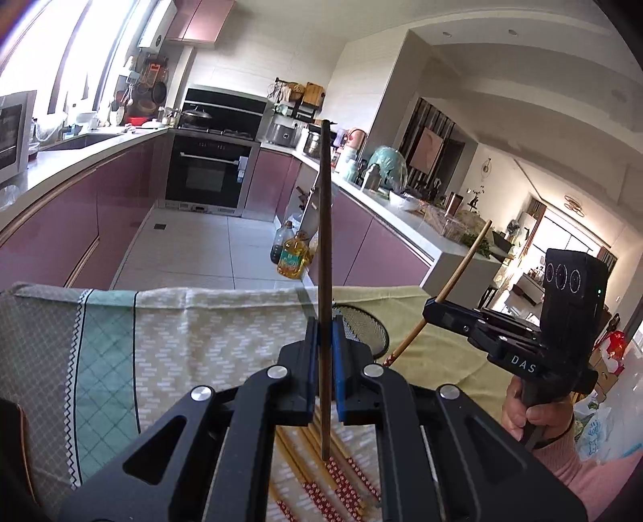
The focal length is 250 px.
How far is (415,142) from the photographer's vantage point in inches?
128.56

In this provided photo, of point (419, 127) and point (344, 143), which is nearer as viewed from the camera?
point (344, 143)

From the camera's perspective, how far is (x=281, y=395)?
7.4 cm

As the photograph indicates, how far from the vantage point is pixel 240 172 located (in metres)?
2.152

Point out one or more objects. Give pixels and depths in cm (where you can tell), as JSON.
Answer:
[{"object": "dark brown chopstick", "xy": [324, 249]}, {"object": "cloth-covered tabletop", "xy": [181, 341], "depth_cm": 27.0}]

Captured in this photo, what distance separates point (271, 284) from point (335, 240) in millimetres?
573

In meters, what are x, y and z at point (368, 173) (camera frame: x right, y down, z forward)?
(0.273, -0.525, 1.417)

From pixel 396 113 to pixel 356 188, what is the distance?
0.997m

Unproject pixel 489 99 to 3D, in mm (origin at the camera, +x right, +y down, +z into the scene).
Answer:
(1790, -1729, 1775)

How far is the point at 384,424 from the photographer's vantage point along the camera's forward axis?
0.058 meters

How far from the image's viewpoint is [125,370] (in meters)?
0.199

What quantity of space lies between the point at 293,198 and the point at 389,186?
876 mm

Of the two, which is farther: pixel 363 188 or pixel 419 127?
pixel 419 127

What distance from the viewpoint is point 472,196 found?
4.211 meters

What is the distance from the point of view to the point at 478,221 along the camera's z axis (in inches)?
83.85

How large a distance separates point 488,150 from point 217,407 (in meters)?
5.506

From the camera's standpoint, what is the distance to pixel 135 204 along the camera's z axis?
1322 mm

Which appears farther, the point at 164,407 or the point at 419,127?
the point at 419,127
